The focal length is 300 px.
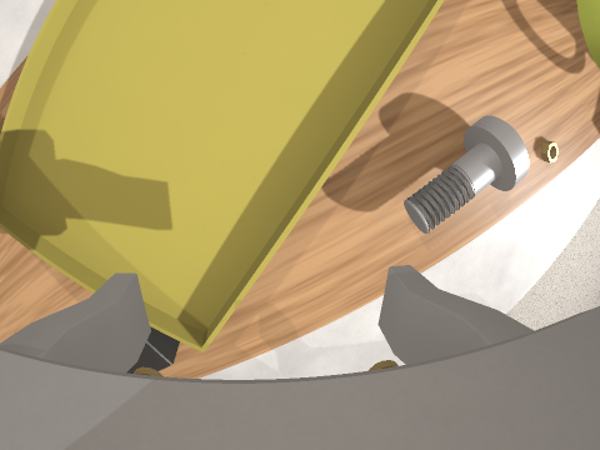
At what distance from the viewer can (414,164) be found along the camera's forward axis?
14.8 centimetres

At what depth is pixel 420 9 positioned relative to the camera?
0.118 m

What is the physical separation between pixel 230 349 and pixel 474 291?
6.64 inches

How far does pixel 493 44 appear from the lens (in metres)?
0.130

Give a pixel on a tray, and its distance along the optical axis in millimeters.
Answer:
[188,138], 126 millimeters

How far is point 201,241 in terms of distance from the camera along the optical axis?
0.144 m

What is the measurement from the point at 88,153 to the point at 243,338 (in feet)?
0.443

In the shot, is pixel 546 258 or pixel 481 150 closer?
pixel 481 150

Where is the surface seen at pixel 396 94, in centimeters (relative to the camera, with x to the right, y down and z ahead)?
(4.9, -6.3, 13.5)

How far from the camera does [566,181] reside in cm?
17.0

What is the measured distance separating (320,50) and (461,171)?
0.277 feet

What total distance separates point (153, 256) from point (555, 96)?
275 millimetres

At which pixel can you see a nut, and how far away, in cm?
(553, 151), 15.4 cm

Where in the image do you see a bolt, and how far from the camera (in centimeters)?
(471,173), 12.5 centimeters

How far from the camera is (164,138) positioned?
0.124m

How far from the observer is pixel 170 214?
0.137 metres

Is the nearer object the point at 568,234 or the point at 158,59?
the point at 158,59

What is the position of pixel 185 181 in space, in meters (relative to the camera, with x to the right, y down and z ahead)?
(-0.053, -0.020, 0.133)

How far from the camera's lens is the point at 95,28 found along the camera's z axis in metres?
0.100
